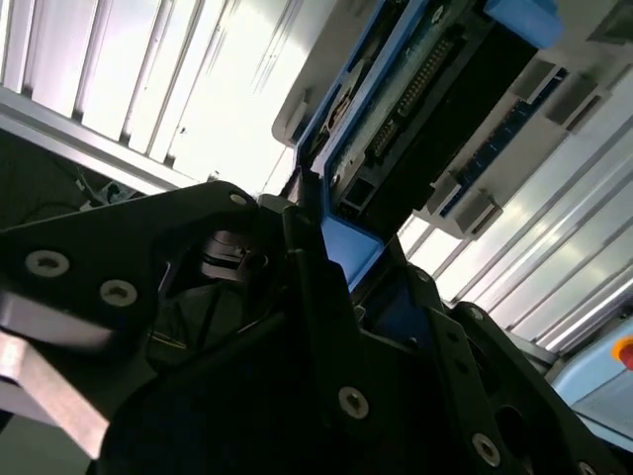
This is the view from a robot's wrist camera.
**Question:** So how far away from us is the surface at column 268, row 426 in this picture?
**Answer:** 6.2 cm

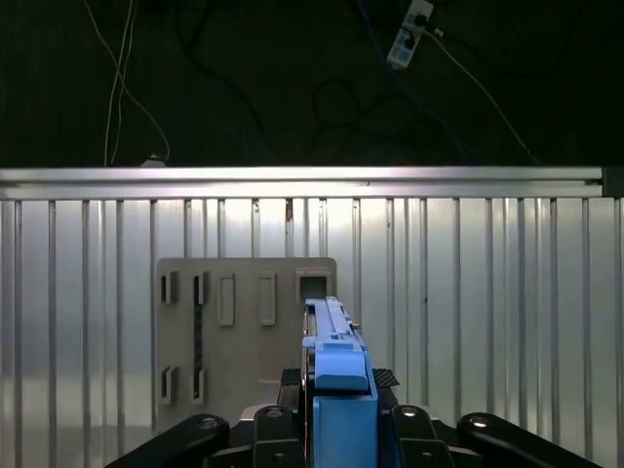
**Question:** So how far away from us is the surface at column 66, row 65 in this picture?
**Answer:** 127.2 cm

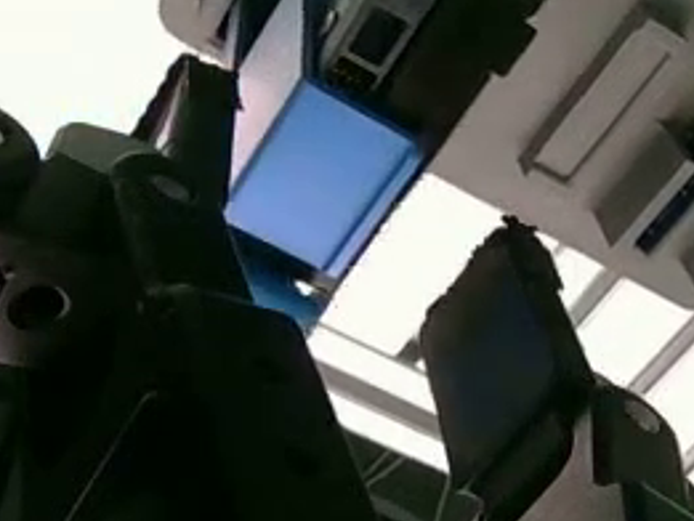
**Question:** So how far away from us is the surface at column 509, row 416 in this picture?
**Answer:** 12.8 cm

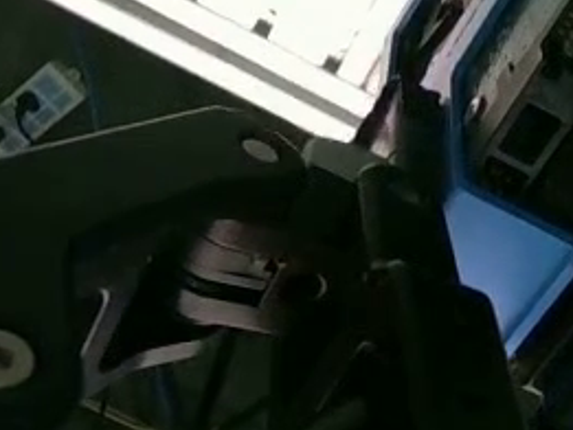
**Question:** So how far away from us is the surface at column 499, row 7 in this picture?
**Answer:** 13.2 cm

